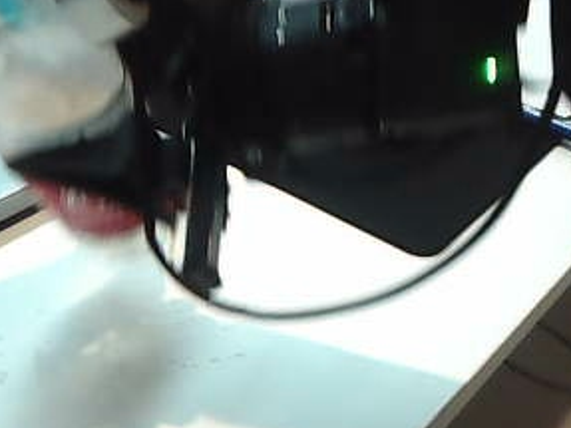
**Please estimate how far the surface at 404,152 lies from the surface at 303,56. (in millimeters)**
Roughly 52mm.

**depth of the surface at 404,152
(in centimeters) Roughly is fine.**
Its depth is about 34cm.

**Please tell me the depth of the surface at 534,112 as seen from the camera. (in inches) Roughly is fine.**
Close to 13in.

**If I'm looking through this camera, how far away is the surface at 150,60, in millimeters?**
301mm.

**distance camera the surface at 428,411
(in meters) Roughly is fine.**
Roughly 0.44m from the viewpoint.

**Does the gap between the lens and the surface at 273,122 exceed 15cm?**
Yes

